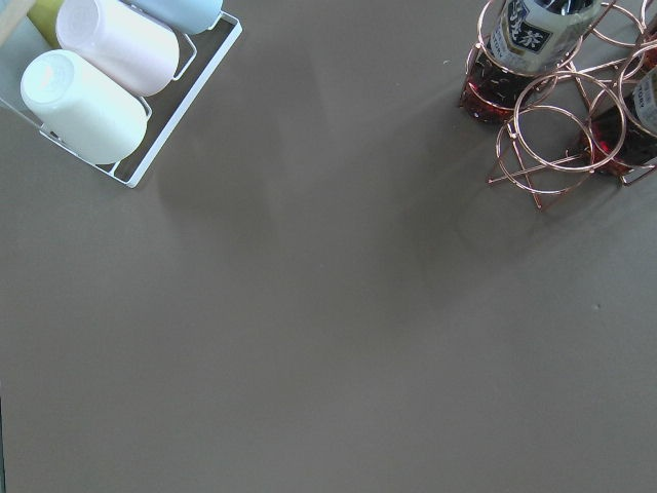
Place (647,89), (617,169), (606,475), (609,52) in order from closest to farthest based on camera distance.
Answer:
(647,89)
(606,475)
(617,169)
(609,52)

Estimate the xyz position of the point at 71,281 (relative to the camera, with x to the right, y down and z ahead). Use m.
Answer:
(-0.275, 0.035, 0.510)

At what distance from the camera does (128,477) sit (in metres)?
0.461

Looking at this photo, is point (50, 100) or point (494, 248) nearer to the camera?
point (50, 100)

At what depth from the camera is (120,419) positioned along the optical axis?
47.3 cm

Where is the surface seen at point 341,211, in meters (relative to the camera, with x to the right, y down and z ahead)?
(0.013, -0.040, 0.499)

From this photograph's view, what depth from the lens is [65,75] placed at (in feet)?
1.233

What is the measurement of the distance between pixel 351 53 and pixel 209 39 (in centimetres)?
16.4

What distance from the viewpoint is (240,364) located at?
0.474 meters

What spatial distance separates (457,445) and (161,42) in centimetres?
45.8

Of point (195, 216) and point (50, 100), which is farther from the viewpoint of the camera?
point (195, 216)

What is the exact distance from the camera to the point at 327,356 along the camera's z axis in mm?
468

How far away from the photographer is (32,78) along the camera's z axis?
37.7cm

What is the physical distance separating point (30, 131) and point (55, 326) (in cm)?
23.2

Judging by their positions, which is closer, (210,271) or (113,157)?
(113,157)

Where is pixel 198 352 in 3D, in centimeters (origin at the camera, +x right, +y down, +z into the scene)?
(-13.1, 10.4, 48.1)

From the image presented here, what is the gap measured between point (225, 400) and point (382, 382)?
15.4 centimetres

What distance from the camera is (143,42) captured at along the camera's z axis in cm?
42.1

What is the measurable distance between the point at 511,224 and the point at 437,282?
9.6 centimetres

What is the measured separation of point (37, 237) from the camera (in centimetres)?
52.5

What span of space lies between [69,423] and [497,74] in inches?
20.65

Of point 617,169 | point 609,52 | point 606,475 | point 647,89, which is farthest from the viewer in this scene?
point 609,52

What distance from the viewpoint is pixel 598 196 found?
477 mm
